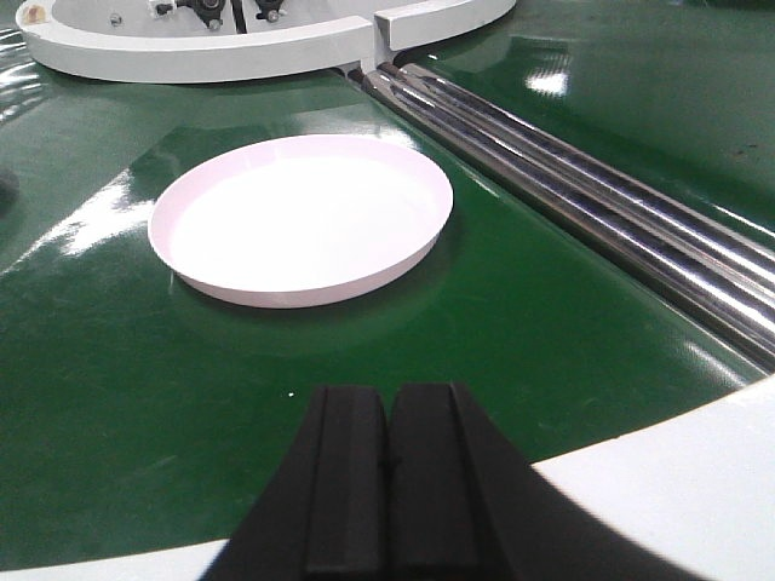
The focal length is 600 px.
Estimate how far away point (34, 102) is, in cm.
58.8
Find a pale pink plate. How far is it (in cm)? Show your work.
Pixel: (305, 220)
Edge pixels: (151, 243), (452, 200)
Size in the image = sqrt((452 - 151)^2 + (243 - 200)^2) = 304 px
Real size ≈ 17.8 cm
Distance = focal length * real size / size in the image = 600 * 17.8 / 304 = 35.1 cm
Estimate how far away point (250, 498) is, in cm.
24.5
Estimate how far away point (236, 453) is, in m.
0.26
